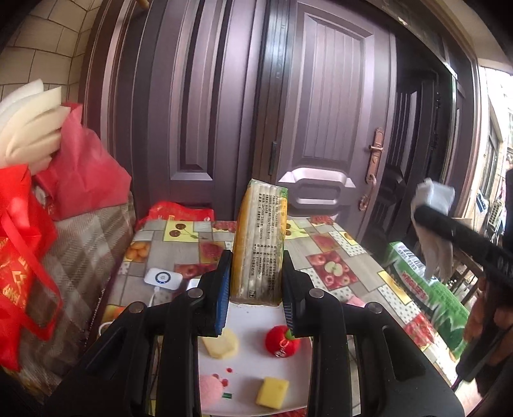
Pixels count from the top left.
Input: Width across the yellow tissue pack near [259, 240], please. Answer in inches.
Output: 1.1 inches.
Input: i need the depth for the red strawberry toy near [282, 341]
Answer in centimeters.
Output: 30.4 centimeters.
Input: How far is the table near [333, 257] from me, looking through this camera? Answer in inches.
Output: 24.7 inches.
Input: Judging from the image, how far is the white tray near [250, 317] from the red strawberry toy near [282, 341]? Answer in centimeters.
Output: 11.1 centimeters.
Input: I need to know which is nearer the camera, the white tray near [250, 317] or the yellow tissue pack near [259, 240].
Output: The yellow tissue pack.
